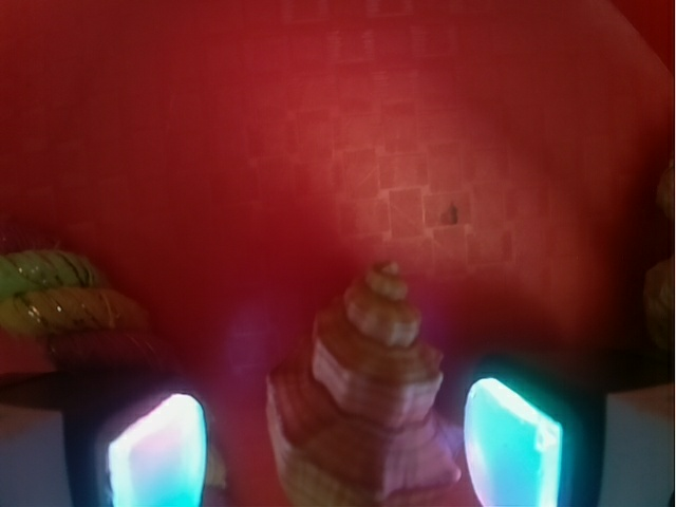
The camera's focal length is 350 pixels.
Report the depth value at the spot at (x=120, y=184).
72 mm.

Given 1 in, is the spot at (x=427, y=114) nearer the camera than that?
Nope.

